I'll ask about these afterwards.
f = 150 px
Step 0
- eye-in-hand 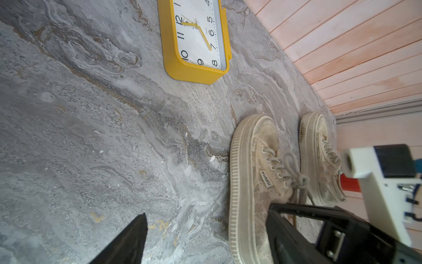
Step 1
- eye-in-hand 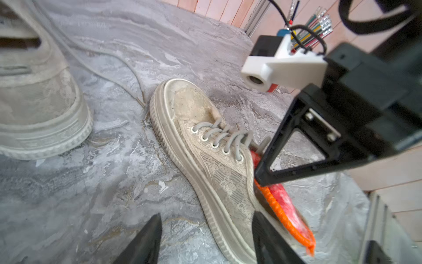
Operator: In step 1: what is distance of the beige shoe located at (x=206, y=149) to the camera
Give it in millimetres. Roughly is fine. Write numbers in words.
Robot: one hundred sixty-five millimetres
